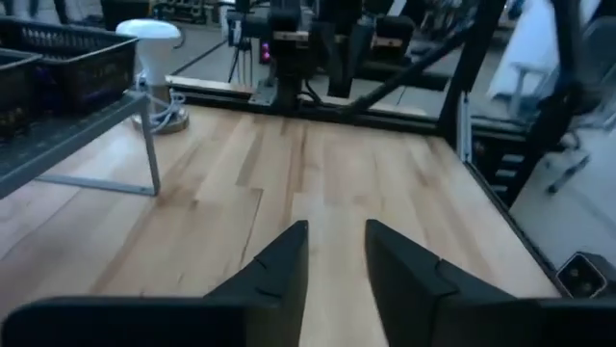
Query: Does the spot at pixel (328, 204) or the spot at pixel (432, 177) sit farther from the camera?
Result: the spot at pixel (432, 177)
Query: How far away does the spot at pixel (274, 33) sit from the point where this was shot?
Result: roughly 39.5 cm
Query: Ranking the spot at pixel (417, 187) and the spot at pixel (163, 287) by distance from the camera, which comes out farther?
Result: the spot at pixel (417, 187)
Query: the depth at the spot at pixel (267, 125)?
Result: roughly 64.1 cm
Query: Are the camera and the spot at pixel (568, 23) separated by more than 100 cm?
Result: no
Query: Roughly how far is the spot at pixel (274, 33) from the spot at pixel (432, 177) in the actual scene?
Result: roughly 33.6 cm
